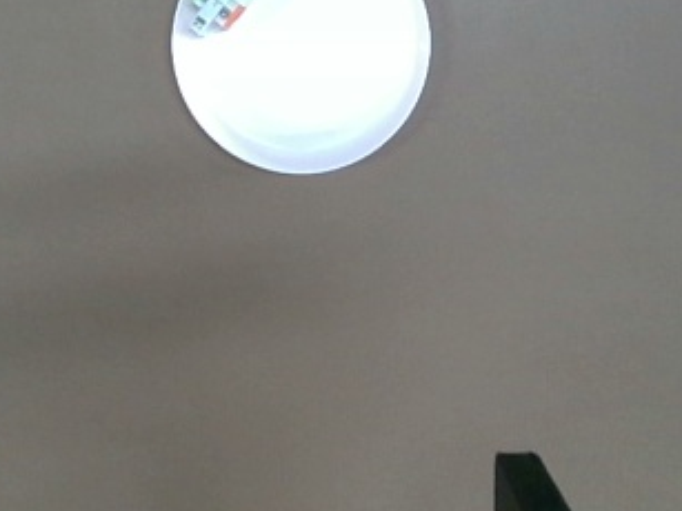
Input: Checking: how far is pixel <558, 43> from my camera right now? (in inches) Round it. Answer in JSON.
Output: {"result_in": 24}
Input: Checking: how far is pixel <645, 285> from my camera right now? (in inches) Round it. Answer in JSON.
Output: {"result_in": 26}
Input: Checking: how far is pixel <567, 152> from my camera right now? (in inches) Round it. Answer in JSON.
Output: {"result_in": 25}
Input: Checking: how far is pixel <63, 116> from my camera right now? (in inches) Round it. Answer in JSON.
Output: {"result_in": 25}
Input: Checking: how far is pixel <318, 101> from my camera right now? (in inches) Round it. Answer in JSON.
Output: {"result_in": 24}
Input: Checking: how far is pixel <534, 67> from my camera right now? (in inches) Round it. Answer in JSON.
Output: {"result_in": 24}
